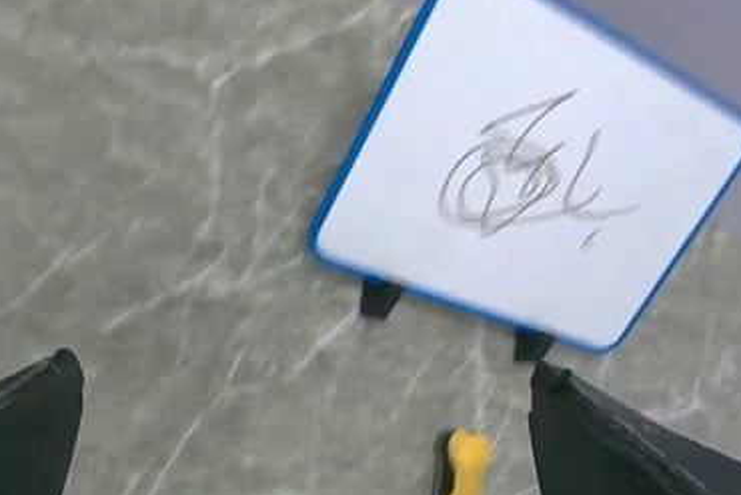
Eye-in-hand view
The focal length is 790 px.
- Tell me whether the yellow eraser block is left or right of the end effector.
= right
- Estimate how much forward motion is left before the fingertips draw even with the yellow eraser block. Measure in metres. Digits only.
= 0.182
